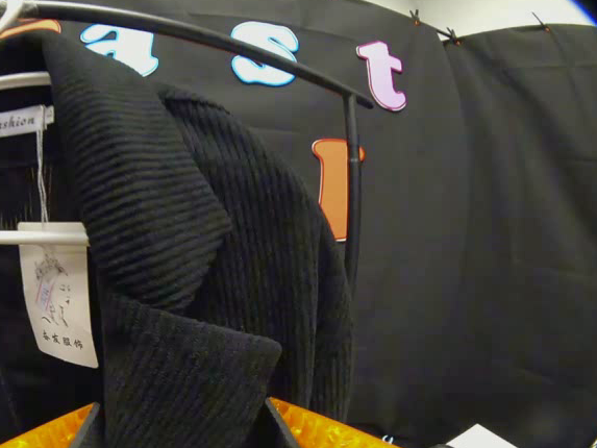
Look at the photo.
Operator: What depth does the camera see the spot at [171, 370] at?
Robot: The depth is 10.1 cm.
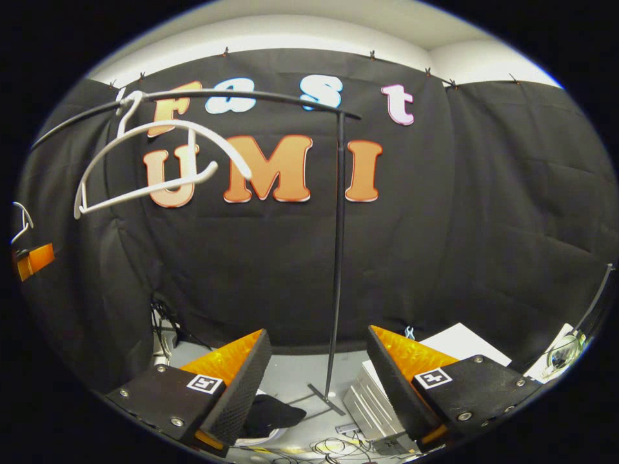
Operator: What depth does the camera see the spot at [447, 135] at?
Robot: The depth is 83.8 cm.
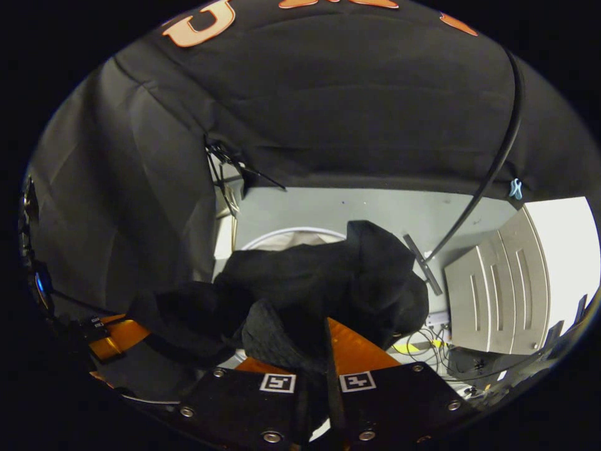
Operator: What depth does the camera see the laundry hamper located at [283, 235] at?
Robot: The depth is 46.8 cm.
